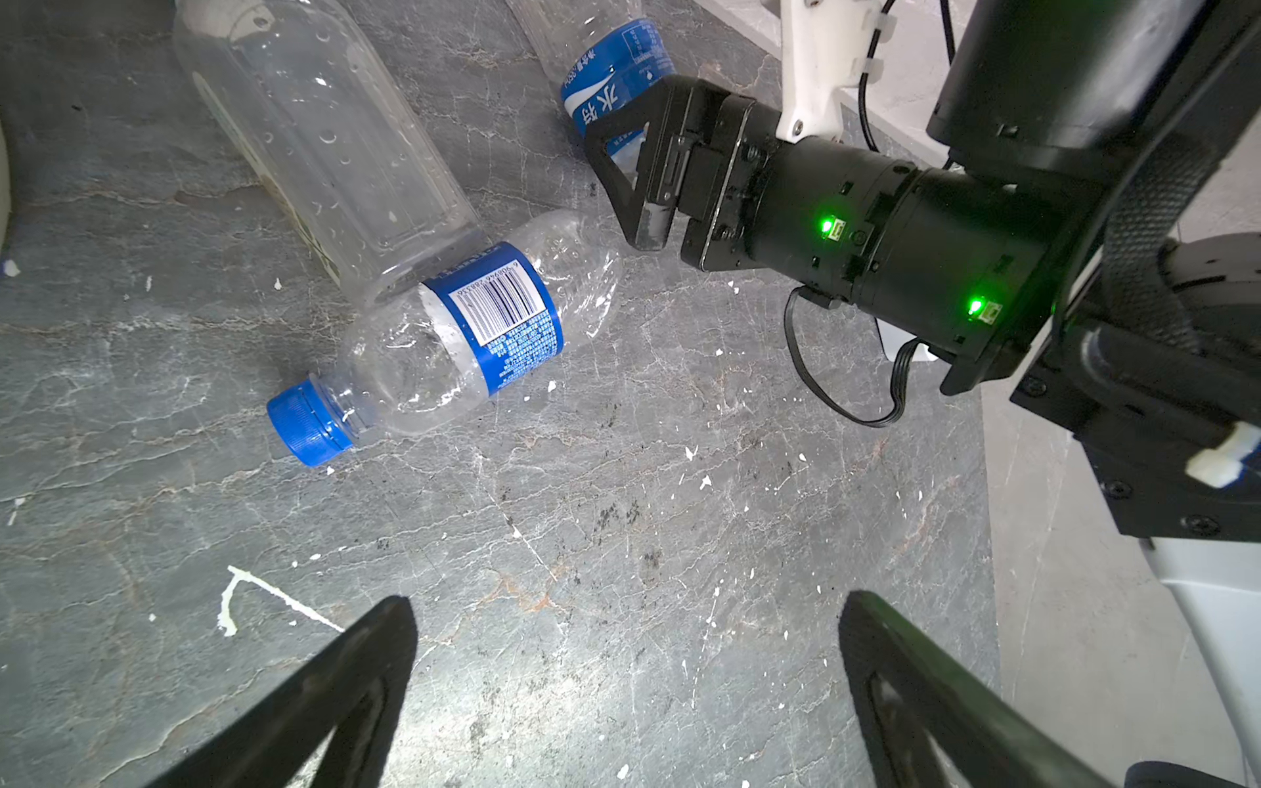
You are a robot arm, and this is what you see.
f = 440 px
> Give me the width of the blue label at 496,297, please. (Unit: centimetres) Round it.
Approx. 4 centimetres.
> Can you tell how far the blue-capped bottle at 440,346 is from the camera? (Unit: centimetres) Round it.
Approx. 18 centimetres.
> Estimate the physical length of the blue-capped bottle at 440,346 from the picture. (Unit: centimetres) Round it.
Approx. 16 centimetres.
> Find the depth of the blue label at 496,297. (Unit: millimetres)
Approx. 187 millimetres.
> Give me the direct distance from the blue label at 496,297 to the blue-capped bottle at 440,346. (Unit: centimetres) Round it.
Approx. 3 centimetres.
